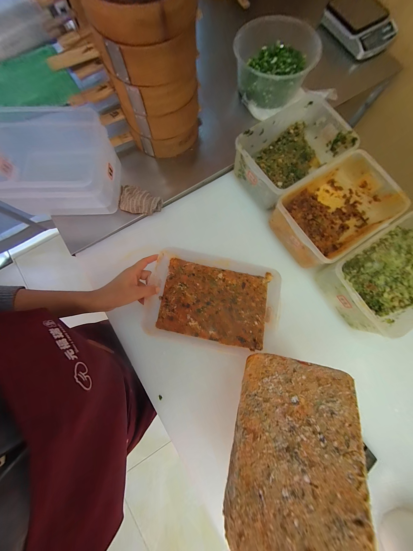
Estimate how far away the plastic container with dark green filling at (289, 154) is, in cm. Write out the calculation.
Edge pixels: (240, 183), (337, 113)
True span ≈ 32.7 cm
Span in pixels = √((337 - 240)² + (183 - 113)²) = 120 px
Focal length ≈ 190 px
Depth = focal length × true span / span in pixels = 190 × 32.7 / 120 = 51.8 cm
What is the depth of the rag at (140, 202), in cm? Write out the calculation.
Edge pixels: (119, 197), (162, 205)
True span ≈ 11.8 cm
Span in pixels = √((162 - 119)² + (205 - 197)²) = 44 px
Depth = focal length × true span / span in pixels = 190 × 11.8 / 44 = 51.0 cm
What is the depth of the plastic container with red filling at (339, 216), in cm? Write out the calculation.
Edge pixels: (283, 247), (387, 174)
True span ≈ 32.8 cm
Span in pixels = √((387 - 283)² + (247 - 174)²) = 127 px
Depth = focal length × true span / span in pixels = 190 × 32.8 / 127 = 49.1 cm
